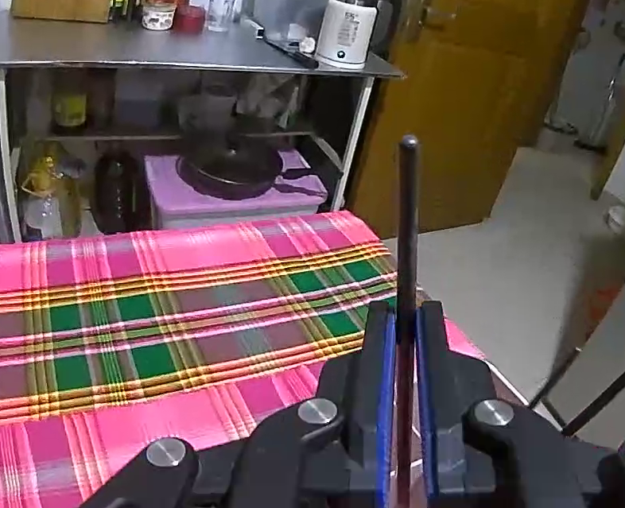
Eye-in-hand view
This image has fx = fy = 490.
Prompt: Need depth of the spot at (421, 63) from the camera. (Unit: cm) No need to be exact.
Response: Roughly 147 centimetres.

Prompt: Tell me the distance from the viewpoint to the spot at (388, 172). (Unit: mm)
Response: I'd say 1708 millimetres.

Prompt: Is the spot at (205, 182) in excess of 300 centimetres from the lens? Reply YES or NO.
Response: NO.

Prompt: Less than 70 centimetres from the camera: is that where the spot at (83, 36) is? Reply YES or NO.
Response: NO.

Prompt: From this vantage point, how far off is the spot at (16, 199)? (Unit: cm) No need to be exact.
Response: Somewhere near 113 centimetres.

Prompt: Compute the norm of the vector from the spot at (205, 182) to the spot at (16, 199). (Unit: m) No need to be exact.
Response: Around 0.55 metres, point to point.

